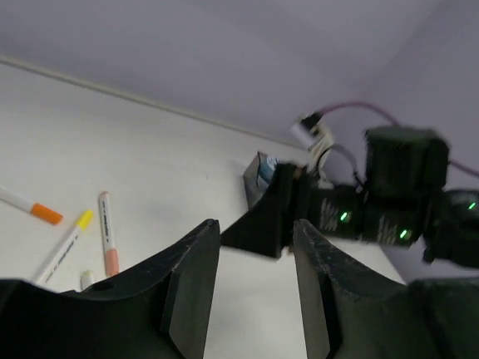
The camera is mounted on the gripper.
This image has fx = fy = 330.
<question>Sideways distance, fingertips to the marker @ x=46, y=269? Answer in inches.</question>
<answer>left by 8.3in</answer>
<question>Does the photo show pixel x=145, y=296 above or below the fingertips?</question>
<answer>below</answer>
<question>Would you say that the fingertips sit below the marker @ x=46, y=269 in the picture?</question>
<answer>no</answer>
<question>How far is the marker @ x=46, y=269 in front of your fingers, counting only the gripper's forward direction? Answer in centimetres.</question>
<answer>about 5.7cm</answer>
